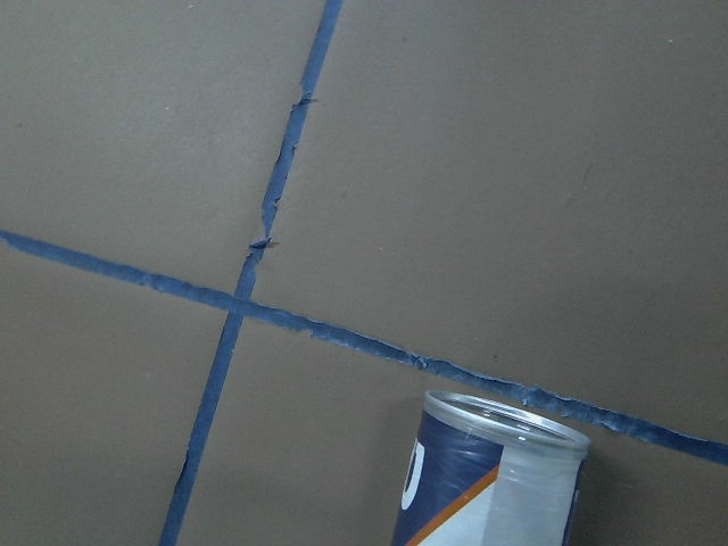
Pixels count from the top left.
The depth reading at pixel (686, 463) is 264 mm.
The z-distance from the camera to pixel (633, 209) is 283 mm.
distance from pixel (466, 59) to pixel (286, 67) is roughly 109 mm
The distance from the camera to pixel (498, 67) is 304 mm.
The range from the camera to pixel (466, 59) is 308 mm.
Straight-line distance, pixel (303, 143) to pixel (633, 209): 189 mm.
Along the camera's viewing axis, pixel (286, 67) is 326 mm out.
